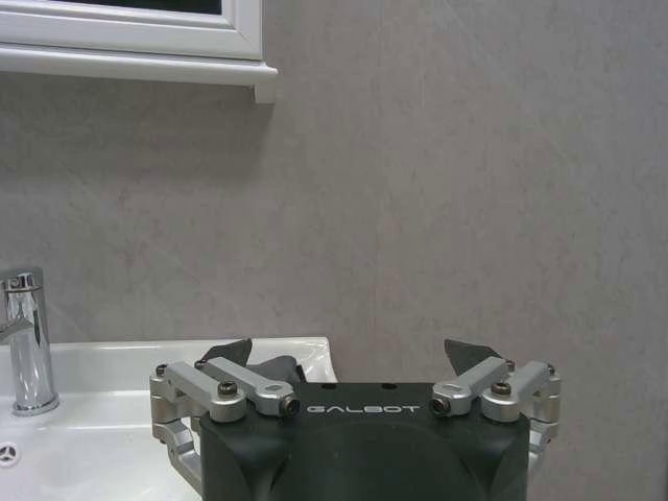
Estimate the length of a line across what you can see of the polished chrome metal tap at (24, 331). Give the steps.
Actual size ≈ 19.4 cm
Endpoints: (16, 269), (35, 415)
Size in the image = sqrt((35 - 16)^2 + (415 - 269)^2) = 147 px
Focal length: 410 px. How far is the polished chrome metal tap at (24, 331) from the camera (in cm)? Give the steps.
Distance = focal length * actual size / size in the image = 410 * 19.4 / 147 = 54.1 cm
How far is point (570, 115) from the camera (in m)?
0.675
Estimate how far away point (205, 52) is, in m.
0.488
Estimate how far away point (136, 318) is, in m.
0.612
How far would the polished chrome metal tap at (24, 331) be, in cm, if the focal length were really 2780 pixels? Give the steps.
Distance = focal length * actual size / size in the image = 2780 * 19.4 / 147 = 366.9 cm
